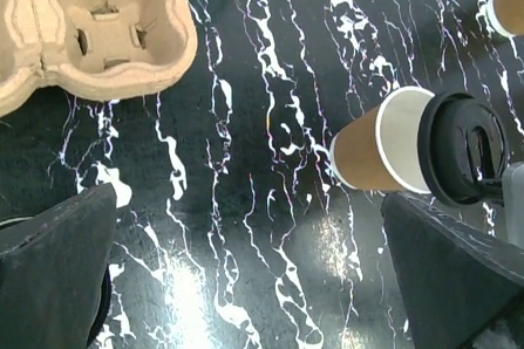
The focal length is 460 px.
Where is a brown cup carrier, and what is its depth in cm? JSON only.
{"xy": [96, 25], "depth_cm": 35.2}
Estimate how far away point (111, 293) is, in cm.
33.9
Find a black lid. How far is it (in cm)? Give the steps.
Pixel: (463, 149)
Opposite edges: (455, 92), (471, 203)
Size in pixels = sqrt((471 - 455)^2 + (203 - 92)^2) = 112 px
True size ≈ 8.1 cm
Depth = focal length * true size / size in pixels = 460 * 8.1 / 112 = 33.3 cm
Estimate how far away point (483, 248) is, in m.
0.10
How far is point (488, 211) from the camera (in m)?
0.51
